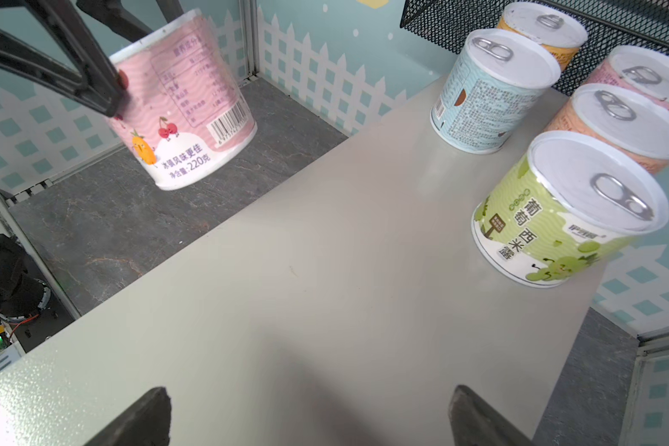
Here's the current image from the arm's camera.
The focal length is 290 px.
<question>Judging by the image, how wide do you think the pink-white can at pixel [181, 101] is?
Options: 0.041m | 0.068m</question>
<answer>0.068m</answer>
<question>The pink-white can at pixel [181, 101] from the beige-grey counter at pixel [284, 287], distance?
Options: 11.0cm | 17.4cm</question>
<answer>11.0cm</answer>
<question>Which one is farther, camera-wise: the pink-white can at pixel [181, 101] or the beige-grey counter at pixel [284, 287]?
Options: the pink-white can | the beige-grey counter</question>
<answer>the beige-grey counter</answer>
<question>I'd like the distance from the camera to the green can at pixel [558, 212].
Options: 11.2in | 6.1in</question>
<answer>6.1in</answer>
